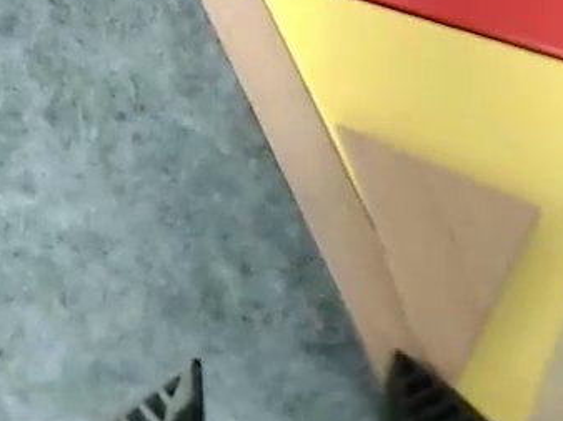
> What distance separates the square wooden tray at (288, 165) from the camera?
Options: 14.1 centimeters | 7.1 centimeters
14.1 centimeters
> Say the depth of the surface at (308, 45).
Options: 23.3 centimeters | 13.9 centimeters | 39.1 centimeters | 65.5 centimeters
13.9 centimeters
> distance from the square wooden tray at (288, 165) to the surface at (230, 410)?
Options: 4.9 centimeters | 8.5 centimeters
4.9 centimeters
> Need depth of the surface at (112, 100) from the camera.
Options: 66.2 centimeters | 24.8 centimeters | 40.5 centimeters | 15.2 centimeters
15.2 centimeters
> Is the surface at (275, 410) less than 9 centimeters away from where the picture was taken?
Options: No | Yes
No
